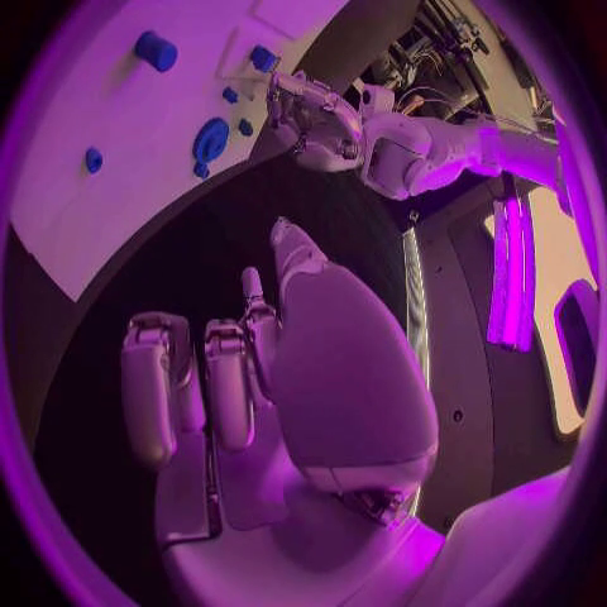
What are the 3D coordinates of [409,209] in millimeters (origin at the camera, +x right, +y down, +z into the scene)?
(1720, -1185, 2179)

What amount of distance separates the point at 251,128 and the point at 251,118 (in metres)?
0.025

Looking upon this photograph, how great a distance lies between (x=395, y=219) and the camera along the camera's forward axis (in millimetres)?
2299

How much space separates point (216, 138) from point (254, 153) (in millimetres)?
209

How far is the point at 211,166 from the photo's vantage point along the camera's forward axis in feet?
0.784

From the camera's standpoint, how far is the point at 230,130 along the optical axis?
0.208m

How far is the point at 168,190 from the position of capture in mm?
182

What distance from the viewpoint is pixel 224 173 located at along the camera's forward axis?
11.88 inches

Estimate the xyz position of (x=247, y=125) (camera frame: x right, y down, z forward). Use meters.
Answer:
(-0.086, -0.237, 0.215)

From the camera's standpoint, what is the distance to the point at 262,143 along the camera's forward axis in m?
0.340

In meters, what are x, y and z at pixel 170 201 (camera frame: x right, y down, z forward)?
(-0.199, -0.126, 0.199)

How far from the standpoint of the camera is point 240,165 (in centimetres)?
33.7

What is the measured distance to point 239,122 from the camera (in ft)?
0.682

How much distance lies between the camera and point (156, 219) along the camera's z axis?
0.643 ft
